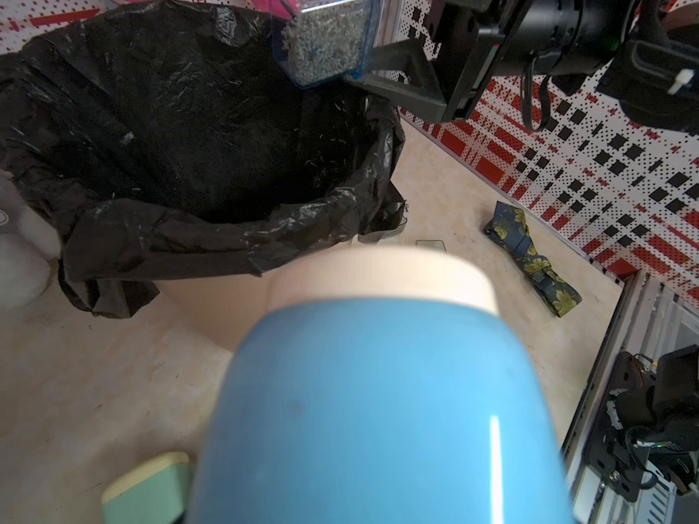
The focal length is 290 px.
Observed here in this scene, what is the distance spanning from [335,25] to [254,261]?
12.9 cm

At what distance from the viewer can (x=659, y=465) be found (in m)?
0.376

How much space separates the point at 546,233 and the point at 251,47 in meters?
0.594

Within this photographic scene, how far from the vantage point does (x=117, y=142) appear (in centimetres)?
22.7

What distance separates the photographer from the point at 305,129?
310mm

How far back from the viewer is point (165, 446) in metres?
0.345

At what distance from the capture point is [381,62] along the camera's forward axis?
0.680 ft

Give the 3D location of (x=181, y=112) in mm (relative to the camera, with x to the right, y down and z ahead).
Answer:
(-159, -133, 294)

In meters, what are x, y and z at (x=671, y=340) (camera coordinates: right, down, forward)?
(0.584, 0.134, 0.484)

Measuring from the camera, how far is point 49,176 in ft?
0.498

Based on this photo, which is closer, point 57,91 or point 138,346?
point 57,91

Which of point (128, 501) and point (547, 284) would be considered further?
point (547, 284)

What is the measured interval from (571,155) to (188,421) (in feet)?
2.475

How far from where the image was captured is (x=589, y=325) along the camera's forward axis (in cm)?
48.3

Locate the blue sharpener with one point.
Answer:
(381, 408)

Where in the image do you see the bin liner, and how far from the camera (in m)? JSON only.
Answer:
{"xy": [178, 136], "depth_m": 0.302}

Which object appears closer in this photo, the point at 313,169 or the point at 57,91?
the point at 57,91

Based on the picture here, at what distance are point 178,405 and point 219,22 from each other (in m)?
0.376

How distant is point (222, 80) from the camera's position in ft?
0.957
